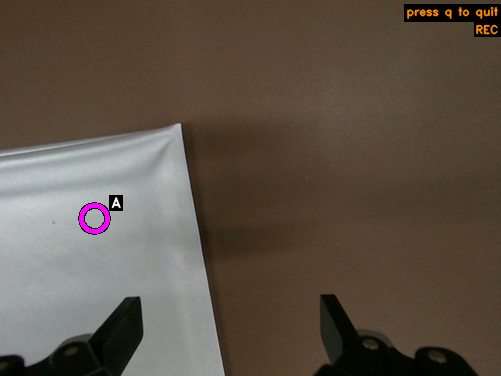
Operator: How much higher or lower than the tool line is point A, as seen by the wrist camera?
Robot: up by 13 mm
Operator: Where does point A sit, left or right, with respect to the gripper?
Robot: left
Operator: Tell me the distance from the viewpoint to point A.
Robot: about 304 mm
